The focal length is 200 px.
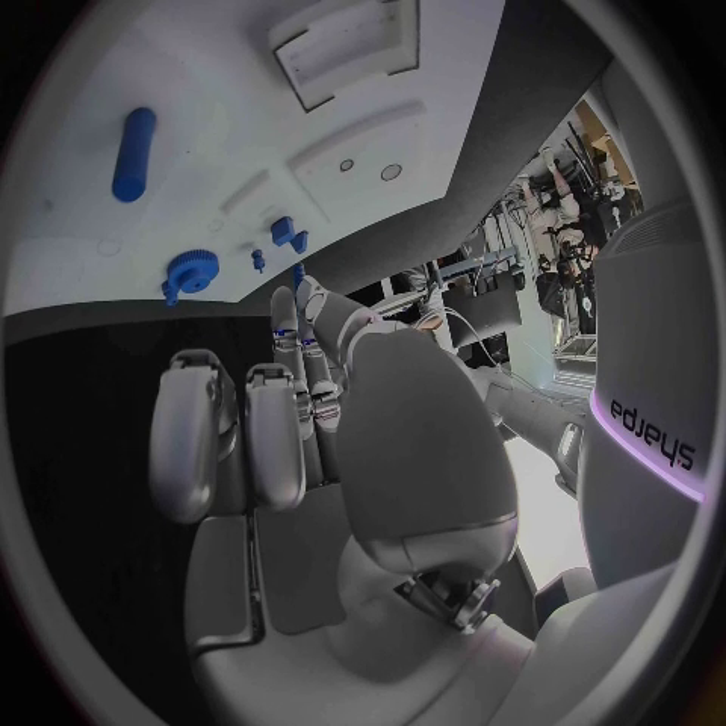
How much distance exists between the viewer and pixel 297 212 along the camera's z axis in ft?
0.61

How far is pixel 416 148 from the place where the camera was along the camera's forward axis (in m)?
0.15

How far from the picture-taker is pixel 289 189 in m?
0.15

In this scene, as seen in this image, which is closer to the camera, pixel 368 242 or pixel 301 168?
pixel 301 168

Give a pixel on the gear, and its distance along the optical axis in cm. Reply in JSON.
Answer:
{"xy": [192, 273], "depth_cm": 17.1}

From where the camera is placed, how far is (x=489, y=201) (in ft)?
0.95

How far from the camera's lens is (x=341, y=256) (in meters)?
0.38

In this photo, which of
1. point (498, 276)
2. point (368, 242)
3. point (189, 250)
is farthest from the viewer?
point (498, 276)

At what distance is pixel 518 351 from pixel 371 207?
9.537 feet

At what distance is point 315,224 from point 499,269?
1575 mm

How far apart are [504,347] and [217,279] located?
2899 millimetres

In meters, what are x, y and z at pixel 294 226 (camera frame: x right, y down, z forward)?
(-0.071, -0.124, 0.204)

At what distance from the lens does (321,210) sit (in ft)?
0.66

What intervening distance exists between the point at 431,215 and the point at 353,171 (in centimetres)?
22.3

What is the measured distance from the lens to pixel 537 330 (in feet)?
6.74

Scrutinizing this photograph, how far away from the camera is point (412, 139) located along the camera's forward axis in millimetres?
133

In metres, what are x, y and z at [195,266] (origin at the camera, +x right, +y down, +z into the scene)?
(-0.174, -0.083, 0.169)
